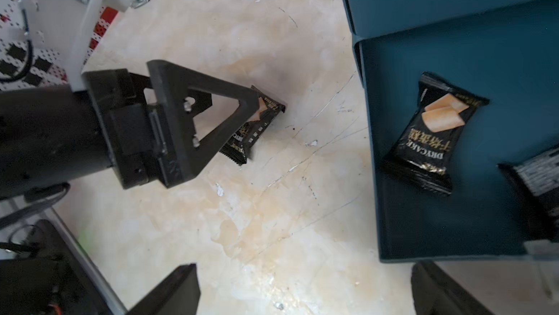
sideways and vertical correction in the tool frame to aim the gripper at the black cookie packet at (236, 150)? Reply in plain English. The gripper should go 2.8in to the left and 1.3in down.
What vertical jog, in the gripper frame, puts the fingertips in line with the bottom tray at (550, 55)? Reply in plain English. That's 2.4in up, gripper frame.
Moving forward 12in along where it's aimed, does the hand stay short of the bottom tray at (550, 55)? No.
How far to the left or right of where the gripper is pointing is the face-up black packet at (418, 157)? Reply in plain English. Looks like 3.6in to the right.
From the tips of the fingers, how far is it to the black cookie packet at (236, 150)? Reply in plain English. Looks like 7.2in.
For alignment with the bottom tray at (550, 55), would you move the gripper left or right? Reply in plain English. Hmm, right.
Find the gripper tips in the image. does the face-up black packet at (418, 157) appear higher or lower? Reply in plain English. In the image, the face-up black packet at (418, 157) appears higher than the gripper tips.
